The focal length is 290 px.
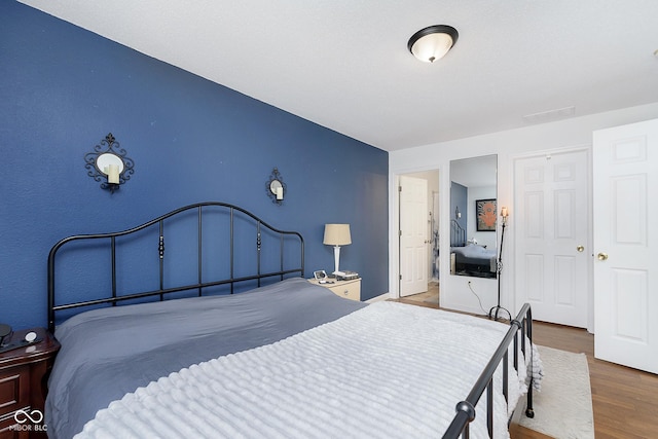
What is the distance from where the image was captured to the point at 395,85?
2512 mm

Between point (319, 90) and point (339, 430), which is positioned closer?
point (339, 430)

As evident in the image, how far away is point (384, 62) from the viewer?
84.3 inches

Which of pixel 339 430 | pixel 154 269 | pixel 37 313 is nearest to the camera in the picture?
pixel 339 430

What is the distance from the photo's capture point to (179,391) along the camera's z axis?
102cm

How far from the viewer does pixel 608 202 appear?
2.56m

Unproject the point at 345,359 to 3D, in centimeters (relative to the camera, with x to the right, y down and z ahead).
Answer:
(8, 63, 128)

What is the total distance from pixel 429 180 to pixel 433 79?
3657 mm

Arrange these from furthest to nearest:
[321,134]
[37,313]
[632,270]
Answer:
1. [321,134]
2. [632,270]
3. [37,313]

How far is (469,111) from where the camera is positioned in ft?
10.1

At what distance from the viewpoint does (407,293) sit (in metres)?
4.88

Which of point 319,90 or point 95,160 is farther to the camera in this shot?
point 319,90

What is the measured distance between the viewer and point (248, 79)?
95.1 inches

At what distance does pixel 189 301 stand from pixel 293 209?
153 cm

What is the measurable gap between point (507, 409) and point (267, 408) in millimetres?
1010

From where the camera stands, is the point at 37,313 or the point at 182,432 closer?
the point at 182,432

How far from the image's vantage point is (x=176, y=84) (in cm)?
223

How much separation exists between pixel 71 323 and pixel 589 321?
474 cm

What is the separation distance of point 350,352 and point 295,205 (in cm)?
204

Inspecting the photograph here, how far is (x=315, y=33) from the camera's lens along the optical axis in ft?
5.97

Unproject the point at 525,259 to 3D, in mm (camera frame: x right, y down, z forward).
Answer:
(2550, 519, 3705)

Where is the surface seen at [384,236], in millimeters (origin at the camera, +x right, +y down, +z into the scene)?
(897, 285, 4664)

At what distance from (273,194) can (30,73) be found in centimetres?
181
